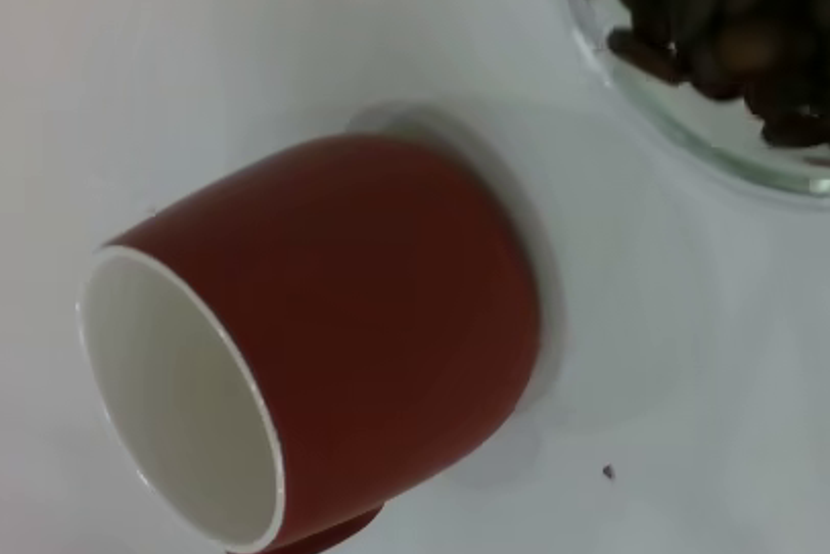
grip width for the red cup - 0.114 m
